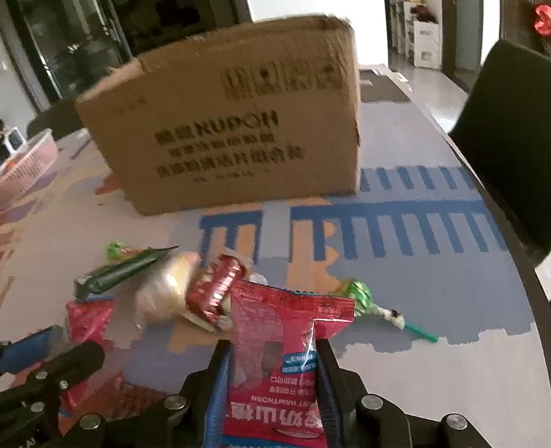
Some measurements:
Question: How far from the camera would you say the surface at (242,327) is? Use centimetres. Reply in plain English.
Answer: The surface at (242,327) has a depth from the camera of 10.5 centimetres.

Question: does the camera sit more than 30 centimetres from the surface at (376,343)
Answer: No

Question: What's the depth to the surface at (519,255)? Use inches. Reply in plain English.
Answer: The z-distance from the camera to the surface at (519,255) is 7.1 inches.

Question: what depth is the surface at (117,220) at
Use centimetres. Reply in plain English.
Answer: Measured from the camera, the surface at (117,220) is 30.8 centimetres away.

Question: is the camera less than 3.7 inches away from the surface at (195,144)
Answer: No

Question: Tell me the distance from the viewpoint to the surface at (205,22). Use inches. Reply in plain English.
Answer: The distance from the camera to the surface at (205,22) is 97.6 inches.

